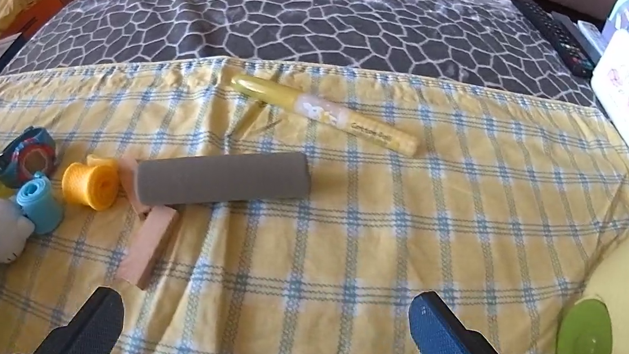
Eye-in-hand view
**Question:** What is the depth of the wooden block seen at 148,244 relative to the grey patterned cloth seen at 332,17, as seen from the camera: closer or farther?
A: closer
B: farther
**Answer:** A

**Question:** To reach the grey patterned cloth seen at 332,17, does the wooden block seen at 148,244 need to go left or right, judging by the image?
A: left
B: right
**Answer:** B

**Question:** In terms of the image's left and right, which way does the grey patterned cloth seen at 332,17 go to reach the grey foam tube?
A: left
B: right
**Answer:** A

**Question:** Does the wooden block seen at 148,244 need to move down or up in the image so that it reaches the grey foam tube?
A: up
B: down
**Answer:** A

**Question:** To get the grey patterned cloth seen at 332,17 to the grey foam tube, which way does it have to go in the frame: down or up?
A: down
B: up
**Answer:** A

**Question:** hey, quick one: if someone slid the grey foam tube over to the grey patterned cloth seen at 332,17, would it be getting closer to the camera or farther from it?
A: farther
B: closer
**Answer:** A

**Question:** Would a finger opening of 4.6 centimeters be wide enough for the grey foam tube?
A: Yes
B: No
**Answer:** A

